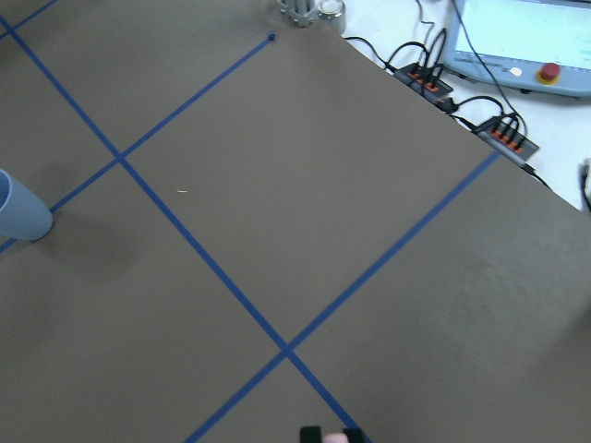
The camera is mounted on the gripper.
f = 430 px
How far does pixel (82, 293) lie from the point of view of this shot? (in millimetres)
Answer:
587 mm
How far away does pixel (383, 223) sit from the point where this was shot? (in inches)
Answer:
22.8 in
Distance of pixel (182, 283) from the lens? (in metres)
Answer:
0.577 m
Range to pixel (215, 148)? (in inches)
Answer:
25.7 in
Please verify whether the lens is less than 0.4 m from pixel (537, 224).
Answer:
no
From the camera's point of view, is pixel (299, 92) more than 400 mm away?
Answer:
yes
